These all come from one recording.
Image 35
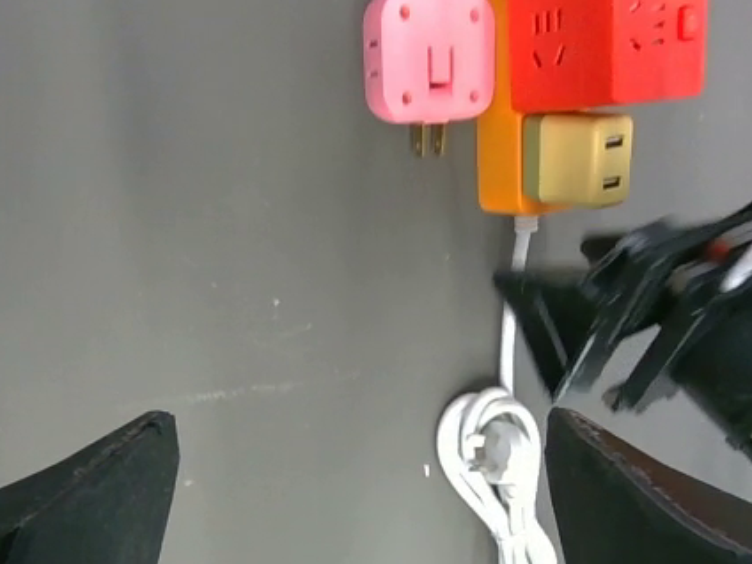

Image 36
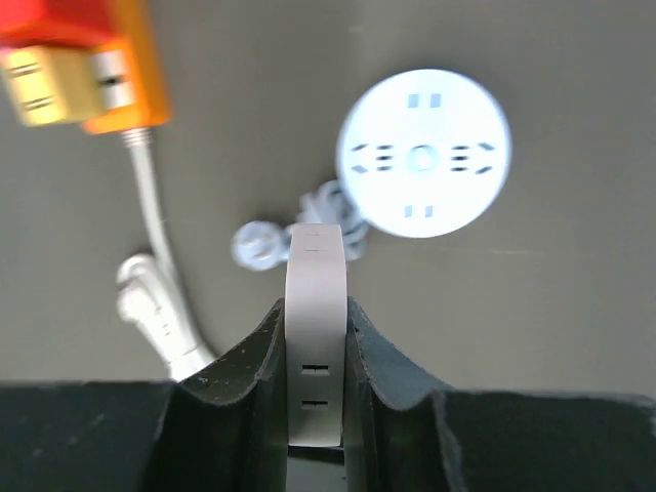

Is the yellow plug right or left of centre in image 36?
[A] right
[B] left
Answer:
[B]
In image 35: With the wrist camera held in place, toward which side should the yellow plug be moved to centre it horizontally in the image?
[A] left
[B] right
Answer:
[A]
